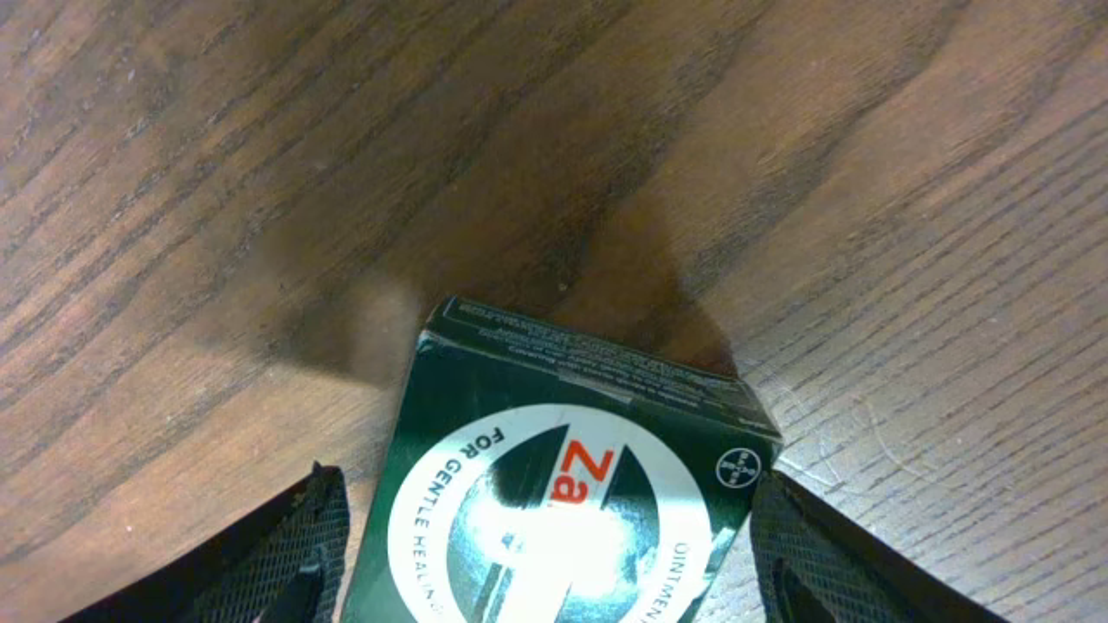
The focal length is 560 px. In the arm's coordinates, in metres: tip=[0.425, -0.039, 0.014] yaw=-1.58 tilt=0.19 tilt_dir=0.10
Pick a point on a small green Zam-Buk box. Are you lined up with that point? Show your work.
Small green Zam-Buk box: at (582, 452)
Where the gripper would land: (547, 515)
Gap right in the image ≈ 0.006 m
Gap up in the image ≈ 0.012 m
Image right, in the arm's axes = (cos(yaw), sin(yaw)) = (cos(-1.58), sin(-1.58)) = (-0.009, -1.000)
Image up, in the arm's axes = (-sin(yaw), cos(yaw)) = (1.000, -0.009)
Move = gap right * image right + gap up * image up = 0.006 * (-0.009, -1.000) + 0.012 * (1.000, -0.009) = (0.012, -0.006) m
New position = tip + move = (0.425, -0.039) + (0.012, -0.006) = (0.437, -0.045) m
Length of the move = sqrt(0.012^2 + (-0.006)^2) = 0.013 m
Lined up (within 0.02 m)? 0.013 < 0.02, so yes
